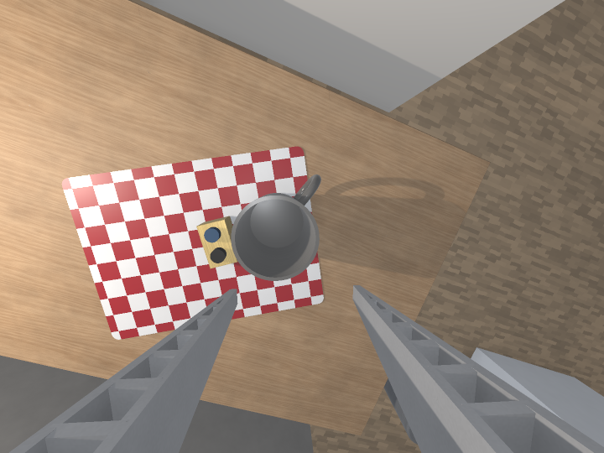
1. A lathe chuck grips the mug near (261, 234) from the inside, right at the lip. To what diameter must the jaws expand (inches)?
3 in
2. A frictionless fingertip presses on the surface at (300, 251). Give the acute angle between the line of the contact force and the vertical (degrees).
89 deg
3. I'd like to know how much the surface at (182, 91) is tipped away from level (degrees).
0 deg
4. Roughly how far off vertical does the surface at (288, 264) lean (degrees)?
1 deg
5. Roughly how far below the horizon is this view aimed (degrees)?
78 deg
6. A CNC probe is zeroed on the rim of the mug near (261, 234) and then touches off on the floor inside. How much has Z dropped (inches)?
4 in
